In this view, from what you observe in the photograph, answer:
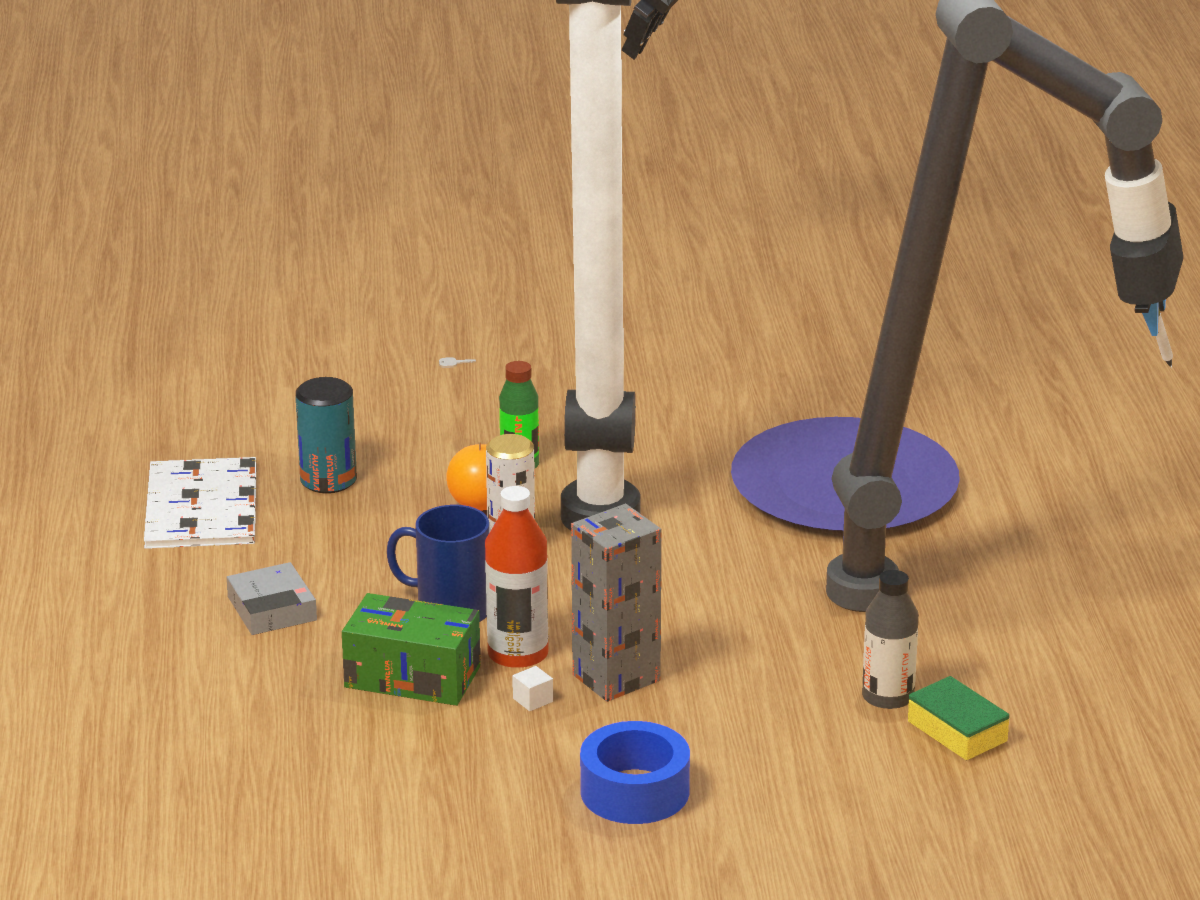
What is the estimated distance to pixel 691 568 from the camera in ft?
11.694

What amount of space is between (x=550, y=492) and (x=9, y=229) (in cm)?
102.1

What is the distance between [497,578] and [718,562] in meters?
0.332

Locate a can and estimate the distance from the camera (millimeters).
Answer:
[326,434], 3667 millimeters

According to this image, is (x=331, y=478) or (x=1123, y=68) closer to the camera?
(x=331, y=478)

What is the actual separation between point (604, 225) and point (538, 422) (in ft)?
1.288

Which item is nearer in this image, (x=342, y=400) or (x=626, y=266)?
(x=342, y=400)

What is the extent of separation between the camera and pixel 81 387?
3935mm

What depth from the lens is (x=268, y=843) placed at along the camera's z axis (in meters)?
3.123

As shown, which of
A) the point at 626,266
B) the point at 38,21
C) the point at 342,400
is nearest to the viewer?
the point at 342,400

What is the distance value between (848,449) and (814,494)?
0.376ft

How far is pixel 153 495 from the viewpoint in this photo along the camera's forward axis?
3687 mm

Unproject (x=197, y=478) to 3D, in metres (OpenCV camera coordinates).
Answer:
(-0.467, 0.033, 3.720)

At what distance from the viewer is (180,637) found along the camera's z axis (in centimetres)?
344.4

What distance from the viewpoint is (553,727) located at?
10.810 feet

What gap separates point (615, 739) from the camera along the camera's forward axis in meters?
3.205

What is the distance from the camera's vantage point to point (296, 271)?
13.819 ft

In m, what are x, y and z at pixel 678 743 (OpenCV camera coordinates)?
(0.078, 0.291, 3.185)
